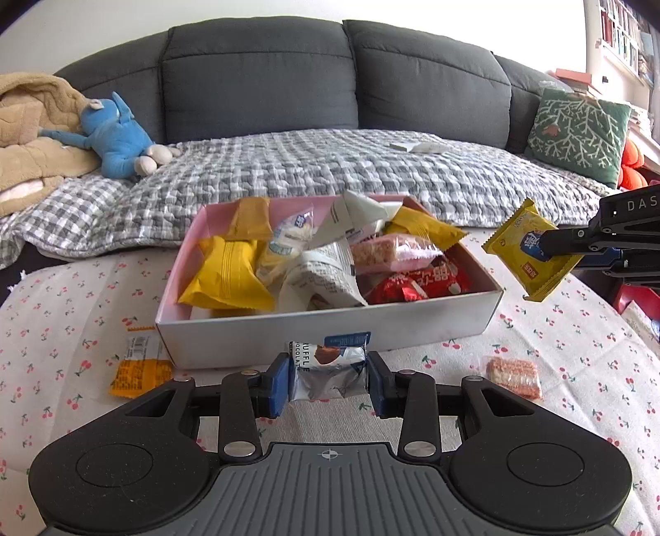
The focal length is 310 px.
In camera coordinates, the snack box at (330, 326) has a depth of 0.195 m.
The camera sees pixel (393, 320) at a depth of 0.204 m.
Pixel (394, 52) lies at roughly 0.742 m from the camera.
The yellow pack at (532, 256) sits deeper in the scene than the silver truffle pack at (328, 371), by 0.044 m.
